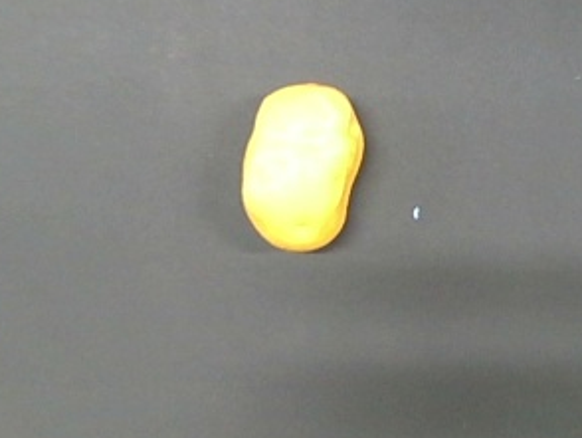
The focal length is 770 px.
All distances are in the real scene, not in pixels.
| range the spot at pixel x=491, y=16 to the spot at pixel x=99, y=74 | 23.2cm |
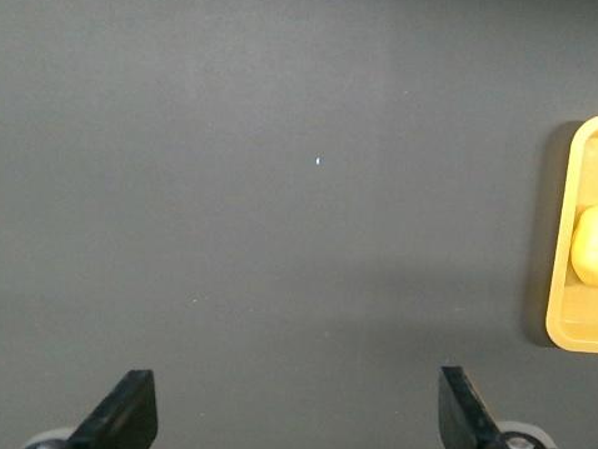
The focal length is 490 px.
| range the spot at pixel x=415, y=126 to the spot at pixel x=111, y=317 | 41.5cm |
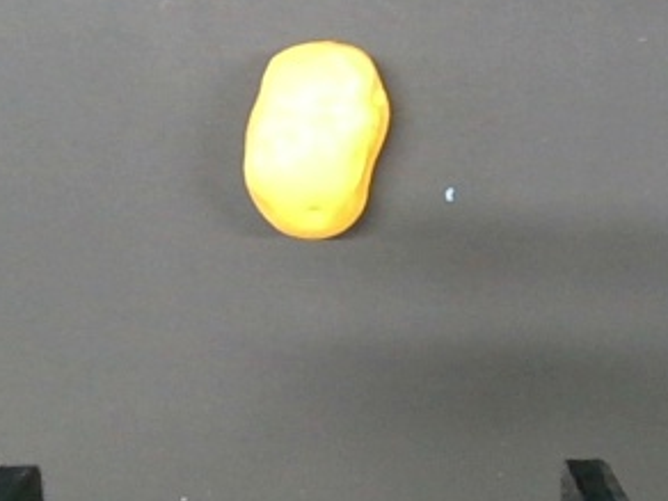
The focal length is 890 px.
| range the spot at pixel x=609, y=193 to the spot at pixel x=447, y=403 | 13.7cm |
